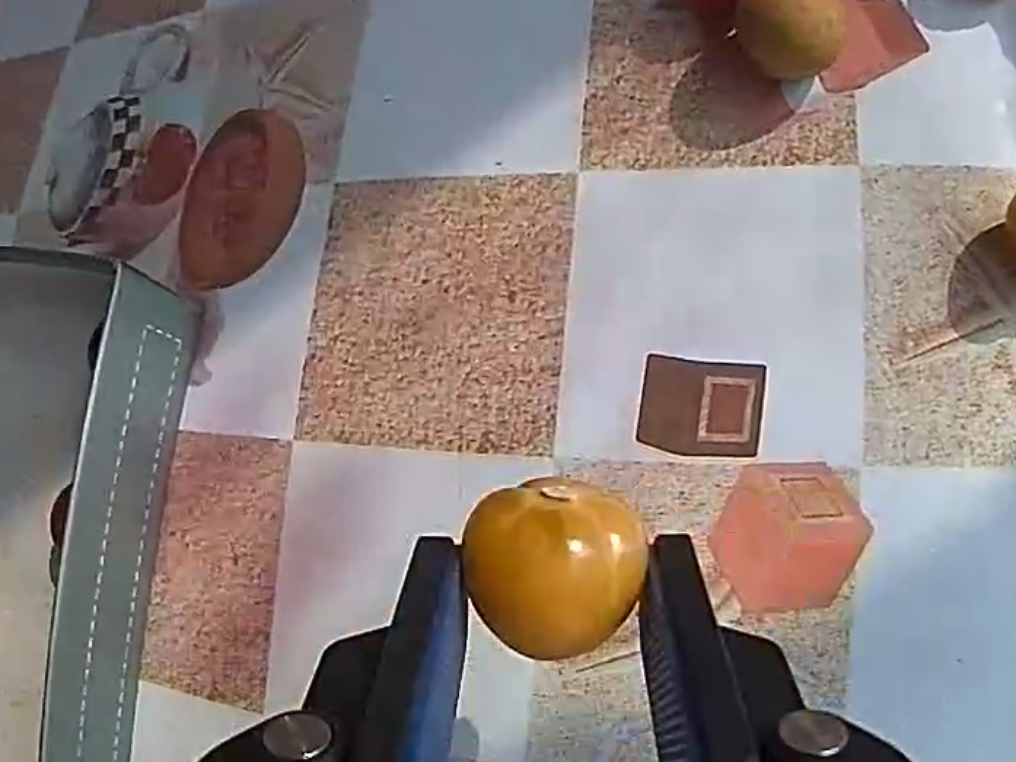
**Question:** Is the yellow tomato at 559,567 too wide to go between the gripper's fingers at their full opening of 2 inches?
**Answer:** No.

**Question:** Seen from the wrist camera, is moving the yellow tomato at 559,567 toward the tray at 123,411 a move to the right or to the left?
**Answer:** Left.

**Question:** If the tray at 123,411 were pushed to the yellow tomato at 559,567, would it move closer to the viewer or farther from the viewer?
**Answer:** Closer.

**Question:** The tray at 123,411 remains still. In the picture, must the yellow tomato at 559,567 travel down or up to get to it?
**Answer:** Up.

